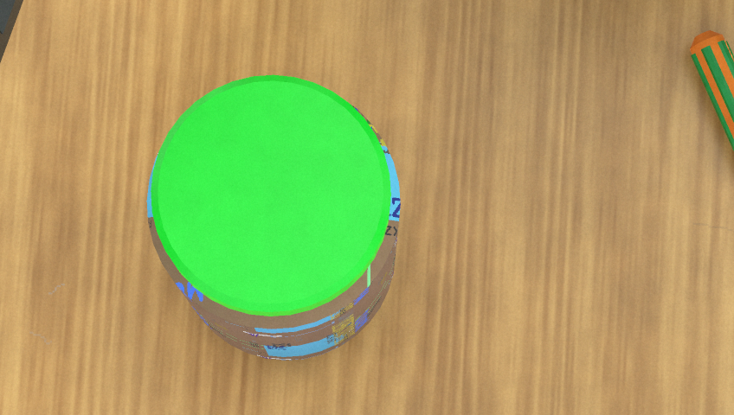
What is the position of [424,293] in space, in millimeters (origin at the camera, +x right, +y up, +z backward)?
(18, -27, -726)

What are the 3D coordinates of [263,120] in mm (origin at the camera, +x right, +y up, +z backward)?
(-27, 23, -601)

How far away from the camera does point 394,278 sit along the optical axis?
727 millimetres

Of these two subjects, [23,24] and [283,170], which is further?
[23,24]

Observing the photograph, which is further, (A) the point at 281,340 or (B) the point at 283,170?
(A) the point at 281,340

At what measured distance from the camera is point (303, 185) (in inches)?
23.55

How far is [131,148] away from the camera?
0.73 m

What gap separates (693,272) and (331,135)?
174 millimetres

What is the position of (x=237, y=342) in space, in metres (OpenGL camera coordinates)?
(-0.039, -0.041, -0.688)

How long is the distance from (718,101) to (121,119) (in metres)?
0.19

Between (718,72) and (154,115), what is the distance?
180 mm

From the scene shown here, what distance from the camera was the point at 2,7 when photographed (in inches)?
22.38

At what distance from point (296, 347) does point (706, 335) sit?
0.14 m

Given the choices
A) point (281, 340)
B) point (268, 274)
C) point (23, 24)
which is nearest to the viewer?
point (268, 274)

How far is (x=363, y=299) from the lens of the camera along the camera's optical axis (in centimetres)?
63.4

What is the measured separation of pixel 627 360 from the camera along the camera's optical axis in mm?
723

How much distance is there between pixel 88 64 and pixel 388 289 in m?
0.12

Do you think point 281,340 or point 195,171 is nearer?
point 195,171

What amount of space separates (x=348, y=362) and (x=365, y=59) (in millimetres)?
98

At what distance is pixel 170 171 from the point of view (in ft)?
1.96

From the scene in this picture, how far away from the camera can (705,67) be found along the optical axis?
0.73 m

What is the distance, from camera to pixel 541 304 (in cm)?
72.5

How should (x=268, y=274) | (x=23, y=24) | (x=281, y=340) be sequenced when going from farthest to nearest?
(x=23, y=24)
(x=281, y=340)
(x=268, y=274)
